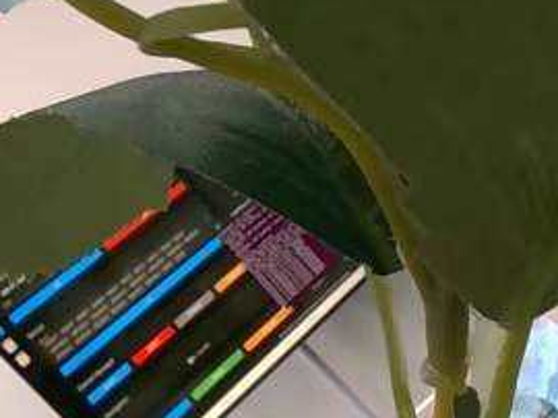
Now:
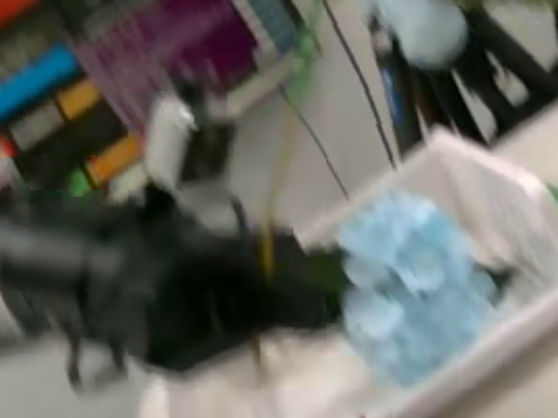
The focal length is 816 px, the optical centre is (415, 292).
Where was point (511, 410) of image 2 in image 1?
out of view
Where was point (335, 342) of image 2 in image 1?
out of view
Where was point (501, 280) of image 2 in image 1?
out of view
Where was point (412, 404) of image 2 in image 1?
out of view
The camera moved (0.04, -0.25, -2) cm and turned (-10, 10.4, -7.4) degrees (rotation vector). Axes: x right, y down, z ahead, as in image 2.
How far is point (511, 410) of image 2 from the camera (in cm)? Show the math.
In image 1: out of view, so can't triangulate
Depth by eye: about 63.2 cm
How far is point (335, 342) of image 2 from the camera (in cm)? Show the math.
In image 1: out of view, so can't triangulate
Depth by eye: about 85.4 cm
